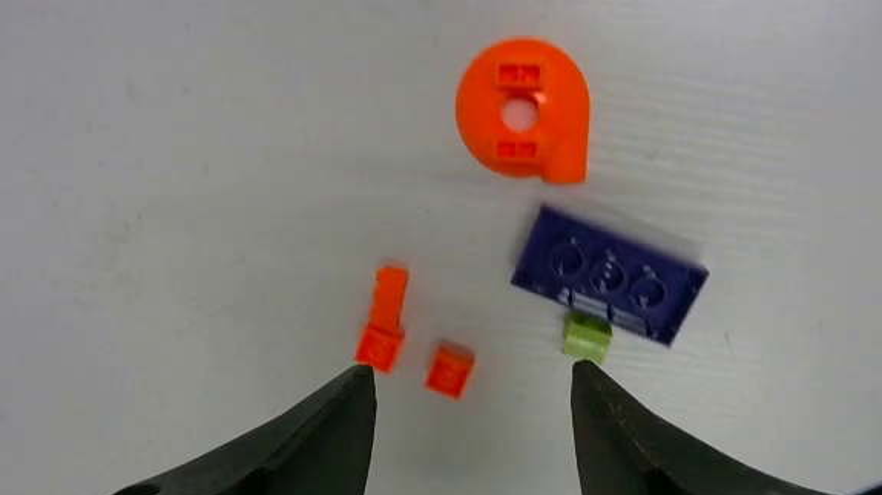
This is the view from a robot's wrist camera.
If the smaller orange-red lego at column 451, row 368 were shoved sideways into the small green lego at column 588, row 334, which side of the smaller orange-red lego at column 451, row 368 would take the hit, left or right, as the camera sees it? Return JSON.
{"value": "right"}
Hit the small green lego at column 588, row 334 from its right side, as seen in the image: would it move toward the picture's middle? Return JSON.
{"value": "yes"}
